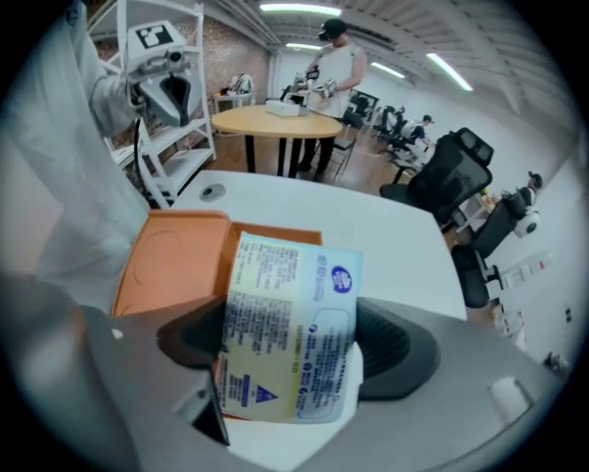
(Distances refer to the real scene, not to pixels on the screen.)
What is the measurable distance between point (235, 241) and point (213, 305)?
0.153 metres

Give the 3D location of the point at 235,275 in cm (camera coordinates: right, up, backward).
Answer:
(-3.5, -2.6, -7.6)

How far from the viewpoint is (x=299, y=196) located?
334 mm

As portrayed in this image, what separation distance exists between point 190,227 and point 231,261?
0.077 m

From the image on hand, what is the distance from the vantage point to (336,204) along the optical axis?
337 millimetres

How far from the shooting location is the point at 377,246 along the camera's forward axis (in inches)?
10.96

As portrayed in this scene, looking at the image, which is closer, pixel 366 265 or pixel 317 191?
pixel 366 265

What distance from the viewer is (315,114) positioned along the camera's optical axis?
1012 mm

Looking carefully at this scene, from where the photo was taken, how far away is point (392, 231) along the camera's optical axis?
31.0 cm

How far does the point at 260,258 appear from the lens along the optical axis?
3.19 inches

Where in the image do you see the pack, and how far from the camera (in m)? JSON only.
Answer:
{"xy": [290, 327], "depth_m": 0.064}

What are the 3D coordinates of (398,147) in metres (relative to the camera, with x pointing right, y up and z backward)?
(2.486, 1.973, -2.528)

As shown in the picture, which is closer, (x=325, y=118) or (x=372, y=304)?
(x=372, y=304)

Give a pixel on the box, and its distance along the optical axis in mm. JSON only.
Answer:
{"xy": [171, 263], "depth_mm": 140}

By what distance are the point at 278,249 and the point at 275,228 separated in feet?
0.408

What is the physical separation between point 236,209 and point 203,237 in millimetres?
133

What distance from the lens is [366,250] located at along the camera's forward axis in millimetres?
269

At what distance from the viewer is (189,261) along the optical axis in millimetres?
146

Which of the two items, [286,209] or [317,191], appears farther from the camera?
[317,191]
